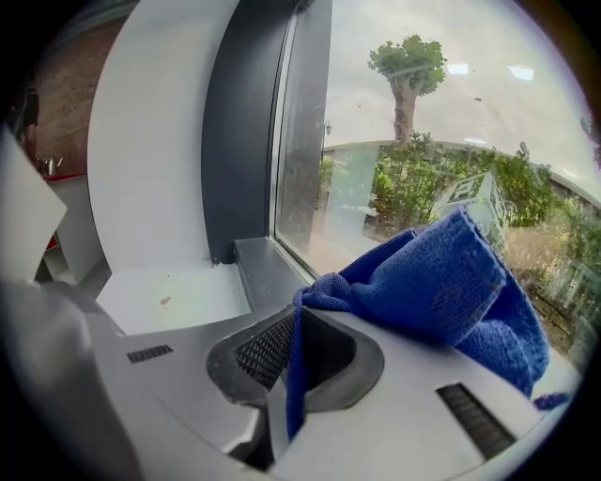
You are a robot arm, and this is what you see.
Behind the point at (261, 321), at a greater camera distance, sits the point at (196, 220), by 17 centimeters.
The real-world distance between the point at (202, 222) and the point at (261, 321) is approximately 26 centimeters.
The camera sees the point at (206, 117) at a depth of 15 centimeters.
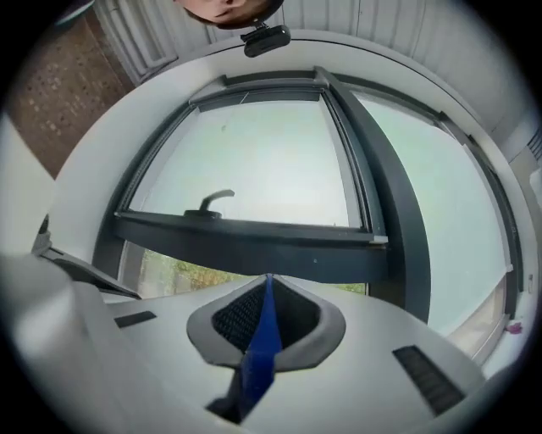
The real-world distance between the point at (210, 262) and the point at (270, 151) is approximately 37 centimeters.
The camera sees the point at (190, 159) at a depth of 45 centimeters.
